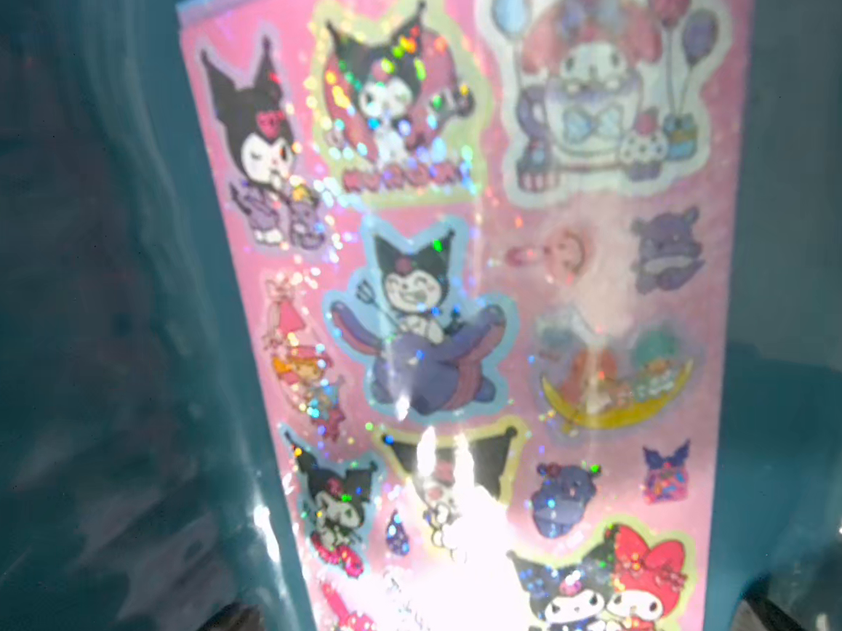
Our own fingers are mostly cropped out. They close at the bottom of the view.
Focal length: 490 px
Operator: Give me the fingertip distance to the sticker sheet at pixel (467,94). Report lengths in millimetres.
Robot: 88 mm
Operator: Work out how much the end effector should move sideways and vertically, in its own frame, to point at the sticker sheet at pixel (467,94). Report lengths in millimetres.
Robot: left by 3 mm, up by 87 mm
